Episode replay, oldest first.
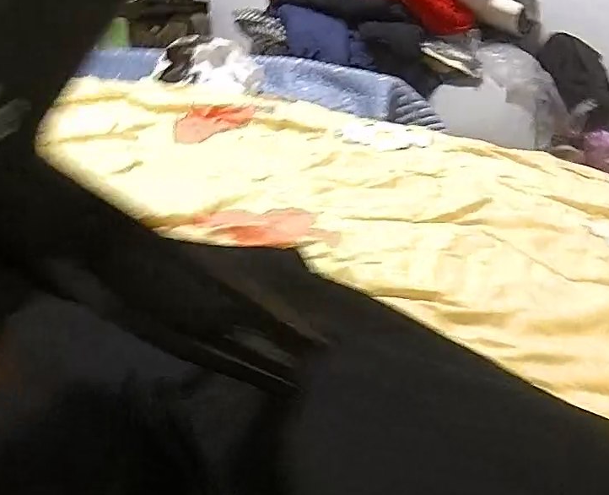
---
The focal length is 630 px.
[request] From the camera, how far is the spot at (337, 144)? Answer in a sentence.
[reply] The depth is 649 mm.
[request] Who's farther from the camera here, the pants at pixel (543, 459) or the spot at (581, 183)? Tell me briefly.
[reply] Probably the spot at (581, 183).
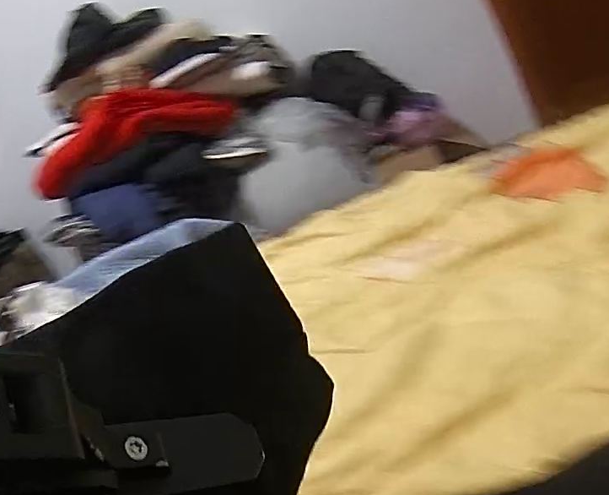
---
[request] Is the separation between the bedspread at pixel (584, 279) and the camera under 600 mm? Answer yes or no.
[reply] Yes.
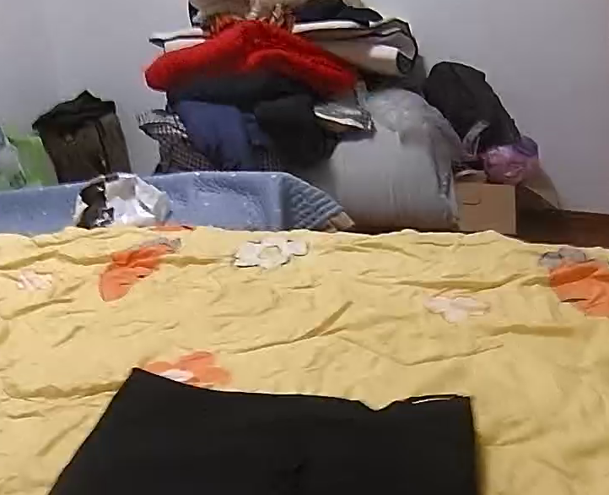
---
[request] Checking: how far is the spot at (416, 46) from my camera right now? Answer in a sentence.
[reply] It's 2377 mm away.
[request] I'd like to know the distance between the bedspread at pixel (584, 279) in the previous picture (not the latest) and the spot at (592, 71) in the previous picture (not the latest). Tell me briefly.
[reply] Around 2239 mm, point to point.
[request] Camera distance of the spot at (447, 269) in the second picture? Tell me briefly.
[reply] About 439 mm.
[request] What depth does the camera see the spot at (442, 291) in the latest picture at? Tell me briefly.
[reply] Somewhere near 666 mm.
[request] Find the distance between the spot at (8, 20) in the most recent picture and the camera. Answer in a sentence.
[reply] I'd estimate 2786 mm.
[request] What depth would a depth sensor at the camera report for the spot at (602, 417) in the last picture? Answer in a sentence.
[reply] It's 421 mm away.
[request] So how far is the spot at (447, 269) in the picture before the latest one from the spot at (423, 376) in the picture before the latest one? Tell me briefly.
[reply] 124 mm or so.
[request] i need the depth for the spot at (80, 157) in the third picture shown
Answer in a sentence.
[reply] I'd say 2882 mm.
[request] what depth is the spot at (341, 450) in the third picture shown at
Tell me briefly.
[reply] 380 mm, roughly.
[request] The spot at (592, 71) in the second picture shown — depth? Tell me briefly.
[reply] 2226 mm or so.
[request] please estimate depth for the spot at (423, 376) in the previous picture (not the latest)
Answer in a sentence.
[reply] It's roughly 333 mm from the lens.
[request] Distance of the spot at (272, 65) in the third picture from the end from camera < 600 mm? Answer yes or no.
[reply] No.
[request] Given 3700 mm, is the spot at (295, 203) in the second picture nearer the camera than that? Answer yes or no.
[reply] Yes.
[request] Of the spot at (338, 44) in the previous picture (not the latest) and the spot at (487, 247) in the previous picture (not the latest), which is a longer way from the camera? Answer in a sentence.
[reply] The spot at (338, 44) in the previous picture (not the latest) lies farther out.
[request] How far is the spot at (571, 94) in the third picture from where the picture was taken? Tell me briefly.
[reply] 2329 mm from the camera.
